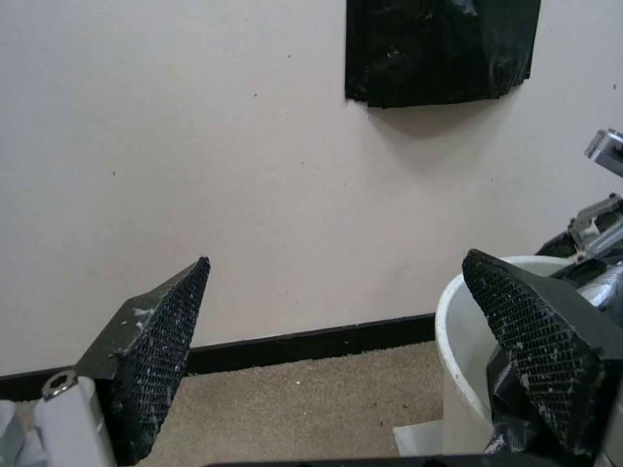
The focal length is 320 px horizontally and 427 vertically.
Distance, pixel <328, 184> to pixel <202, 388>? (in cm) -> Approximately 41.4 centimeters.
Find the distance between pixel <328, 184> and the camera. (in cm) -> Approximately 59.1 centimeters.
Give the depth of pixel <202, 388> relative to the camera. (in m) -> Approximately 0.664 meters.
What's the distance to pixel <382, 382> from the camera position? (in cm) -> Approximately 63.7 centimeters.
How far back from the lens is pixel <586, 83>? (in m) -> Approximately 0.556 meters.
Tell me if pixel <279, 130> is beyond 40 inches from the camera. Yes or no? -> No.
